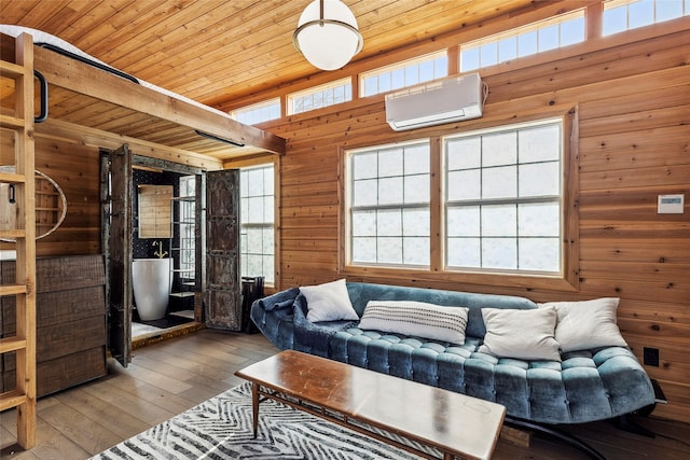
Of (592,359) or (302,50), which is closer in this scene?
(302,50)

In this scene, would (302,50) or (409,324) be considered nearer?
(302,50)

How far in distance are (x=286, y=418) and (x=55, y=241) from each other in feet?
9.09

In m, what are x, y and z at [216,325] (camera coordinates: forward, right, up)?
(4.32, -1.65, -1.23)

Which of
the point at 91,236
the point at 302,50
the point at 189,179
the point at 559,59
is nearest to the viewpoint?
the point at 302,50

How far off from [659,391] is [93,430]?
11.1ft

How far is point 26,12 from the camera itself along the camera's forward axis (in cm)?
277

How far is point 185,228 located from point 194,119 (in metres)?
2.81

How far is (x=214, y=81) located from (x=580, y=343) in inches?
177

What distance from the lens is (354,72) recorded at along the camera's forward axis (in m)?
3.76

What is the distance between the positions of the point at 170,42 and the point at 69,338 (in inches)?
110

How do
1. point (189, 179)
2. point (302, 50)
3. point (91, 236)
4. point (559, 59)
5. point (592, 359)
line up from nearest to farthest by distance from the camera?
1. point (302, 50)
2. point (592, 359)
3. point (559, 59)
4. point (91, 236)
5. point (189, 179)

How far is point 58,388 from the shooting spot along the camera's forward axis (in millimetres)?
2645

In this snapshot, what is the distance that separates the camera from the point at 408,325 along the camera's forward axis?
279 cm

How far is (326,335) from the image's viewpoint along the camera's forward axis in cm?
275

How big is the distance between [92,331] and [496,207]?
12.1 feet

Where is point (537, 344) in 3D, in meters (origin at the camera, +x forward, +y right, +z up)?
(2.26, 1.29, -0.76)

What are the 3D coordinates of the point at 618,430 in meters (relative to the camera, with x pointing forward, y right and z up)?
(2.19, 1.77, -1.30)

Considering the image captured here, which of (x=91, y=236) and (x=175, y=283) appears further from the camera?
(x=175, y=283)

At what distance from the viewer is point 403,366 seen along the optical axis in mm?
2387

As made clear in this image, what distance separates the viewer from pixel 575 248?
2691 millimetres

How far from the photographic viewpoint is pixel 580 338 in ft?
7.36

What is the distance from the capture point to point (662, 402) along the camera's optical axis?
1.76 meters
